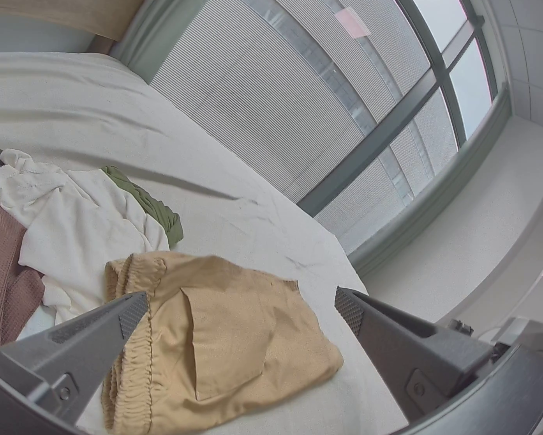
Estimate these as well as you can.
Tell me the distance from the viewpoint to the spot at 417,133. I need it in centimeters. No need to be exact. 141cm
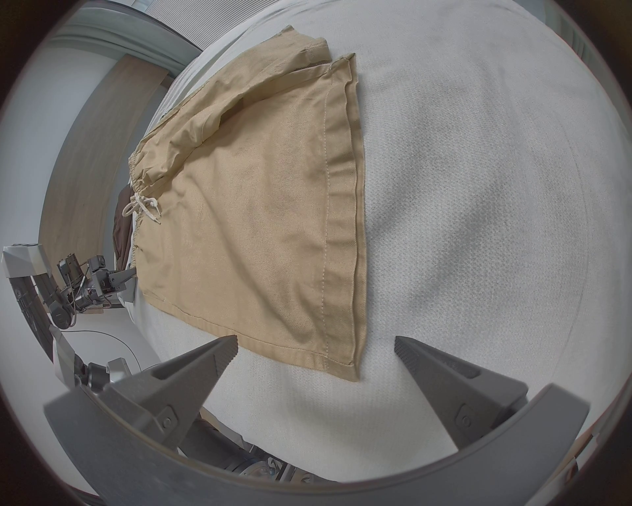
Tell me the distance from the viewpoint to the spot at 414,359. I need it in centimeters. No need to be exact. 7cm
